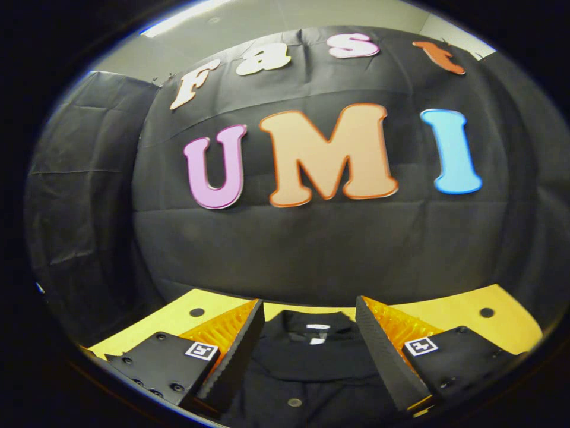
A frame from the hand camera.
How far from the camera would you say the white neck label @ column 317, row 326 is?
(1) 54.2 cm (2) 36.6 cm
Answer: 2
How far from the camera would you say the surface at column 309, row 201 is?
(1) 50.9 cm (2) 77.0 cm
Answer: 1
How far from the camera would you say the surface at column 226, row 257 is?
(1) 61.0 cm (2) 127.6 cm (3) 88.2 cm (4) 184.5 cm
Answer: 1
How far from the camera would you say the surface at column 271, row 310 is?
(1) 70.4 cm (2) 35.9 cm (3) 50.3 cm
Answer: 3
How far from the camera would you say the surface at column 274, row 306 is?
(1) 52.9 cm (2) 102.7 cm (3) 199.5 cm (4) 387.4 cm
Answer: 1
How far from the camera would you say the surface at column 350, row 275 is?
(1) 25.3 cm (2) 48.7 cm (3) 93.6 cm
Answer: 2
